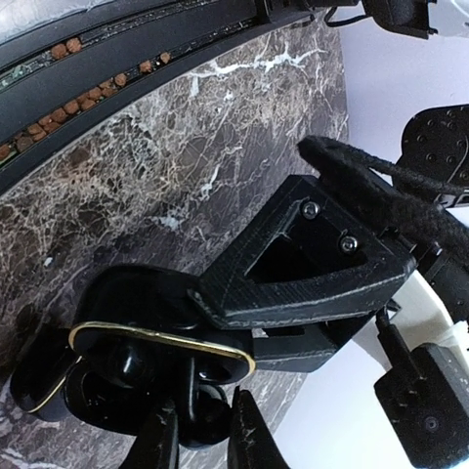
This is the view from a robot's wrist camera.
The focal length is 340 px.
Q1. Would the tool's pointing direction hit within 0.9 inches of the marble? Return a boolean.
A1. False

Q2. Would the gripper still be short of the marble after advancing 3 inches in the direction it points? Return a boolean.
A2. True

